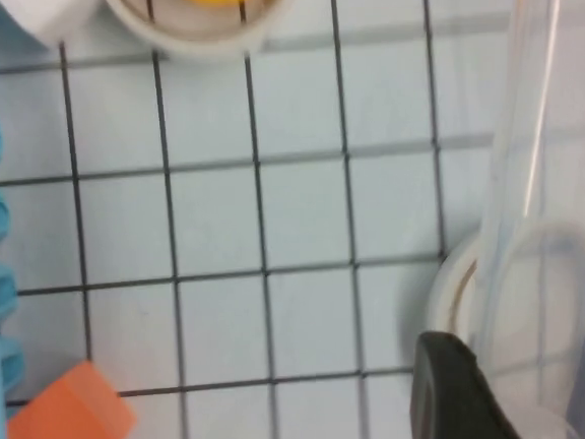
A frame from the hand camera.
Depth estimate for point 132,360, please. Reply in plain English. 0.273 meters from the camera.
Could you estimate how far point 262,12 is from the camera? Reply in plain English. The camera is 0.259 meters from point 262,12.
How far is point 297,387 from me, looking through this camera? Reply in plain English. The depth is 0.273 meters.
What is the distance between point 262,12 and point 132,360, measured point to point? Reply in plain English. About 0.160 meters apart.
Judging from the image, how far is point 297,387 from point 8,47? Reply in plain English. It's about 0.197 meters.
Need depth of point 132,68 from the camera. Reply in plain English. That's 0.274 meters.
